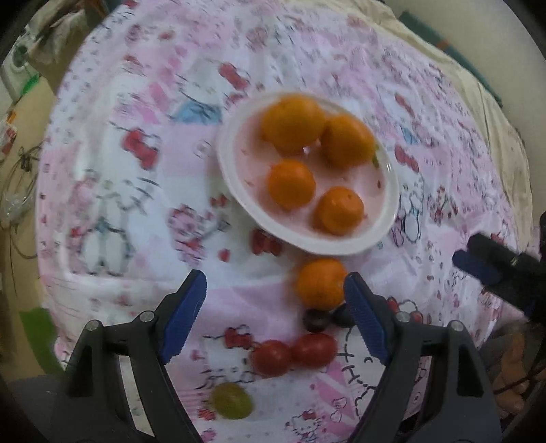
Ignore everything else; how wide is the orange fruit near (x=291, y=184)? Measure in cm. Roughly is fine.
4 centimetres.
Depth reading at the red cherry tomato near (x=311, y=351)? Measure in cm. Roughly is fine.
14 centimetres.
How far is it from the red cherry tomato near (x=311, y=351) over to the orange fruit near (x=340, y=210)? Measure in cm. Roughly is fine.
12 centimetres.
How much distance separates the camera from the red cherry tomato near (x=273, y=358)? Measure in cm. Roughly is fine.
13 centimetres.
